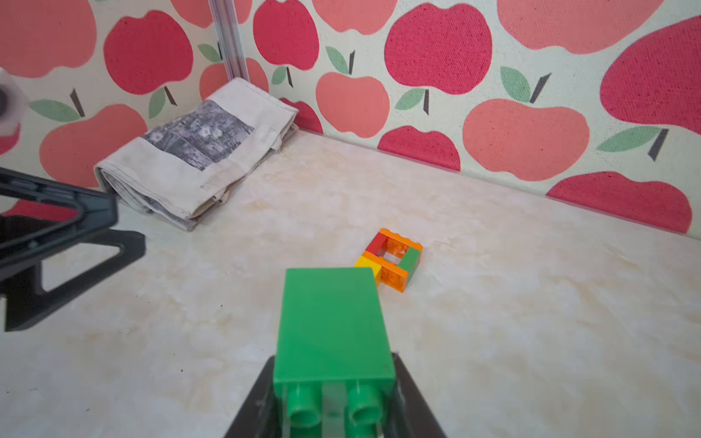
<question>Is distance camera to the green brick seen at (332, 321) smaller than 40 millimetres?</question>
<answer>Nope.</answer>
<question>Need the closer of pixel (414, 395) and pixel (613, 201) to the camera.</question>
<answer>pixel (414, 395)</answer>
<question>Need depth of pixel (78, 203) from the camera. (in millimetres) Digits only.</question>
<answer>150</answer>
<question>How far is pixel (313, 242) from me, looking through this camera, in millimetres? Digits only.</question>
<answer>448</answer>
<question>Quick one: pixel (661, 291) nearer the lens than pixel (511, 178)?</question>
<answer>Yep.</answer>
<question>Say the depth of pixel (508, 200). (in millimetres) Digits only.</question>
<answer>523</answer>
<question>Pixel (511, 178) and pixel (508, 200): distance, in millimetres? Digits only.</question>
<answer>68</answer>
